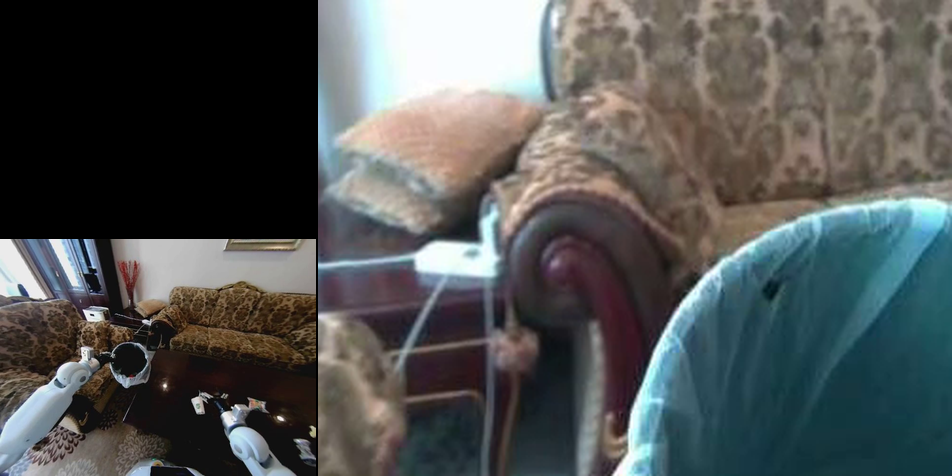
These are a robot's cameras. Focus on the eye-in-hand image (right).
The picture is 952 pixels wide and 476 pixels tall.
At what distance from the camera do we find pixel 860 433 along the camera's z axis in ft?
0.827

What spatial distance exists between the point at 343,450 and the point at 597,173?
0.703 meters

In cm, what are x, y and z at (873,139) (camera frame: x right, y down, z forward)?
(67.7, -20.7, 183.4)

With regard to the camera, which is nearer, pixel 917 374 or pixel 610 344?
pixel 917 374

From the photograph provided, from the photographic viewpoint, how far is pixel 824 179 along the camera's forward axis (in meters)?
1.827

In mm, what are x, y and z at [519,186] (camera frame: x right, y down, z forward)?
(-244, -80, 1290)

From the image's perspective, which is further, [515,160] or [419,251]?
[515,160]

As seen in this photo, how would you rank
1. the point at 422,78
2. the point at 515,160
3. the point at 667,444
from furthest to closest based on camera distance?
the point at 422,78, the point at 515,160, the point at 667,444

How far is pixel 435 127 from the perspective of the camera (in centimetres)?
158.3

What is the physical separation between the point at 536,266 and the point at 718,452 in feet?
3.300

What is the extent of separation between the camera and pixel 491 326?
128.0 centimetres

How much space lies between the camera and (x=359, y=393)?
73.7cm

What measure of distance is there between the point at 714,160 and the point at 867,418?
61.05 inches

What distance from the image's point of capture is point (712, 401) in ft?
0.714

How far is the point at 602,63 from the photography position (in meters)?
1.727

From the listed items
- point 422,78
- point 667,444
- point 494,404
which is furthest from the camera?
point 422,78

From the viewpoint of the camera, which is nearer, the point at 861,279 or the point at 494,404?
the point at 861,279

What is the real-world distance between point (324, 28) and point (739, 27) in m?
1.274

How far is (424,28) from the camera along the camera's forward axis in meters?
1.968

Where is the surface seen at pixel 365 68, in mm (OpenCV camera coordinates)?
(-865, -405, 1970)

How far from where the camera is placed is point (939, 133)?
1.845 m

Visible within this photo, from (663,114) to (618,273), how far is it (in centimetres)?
61.6

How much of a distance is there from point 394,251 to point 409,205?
4.19 inches
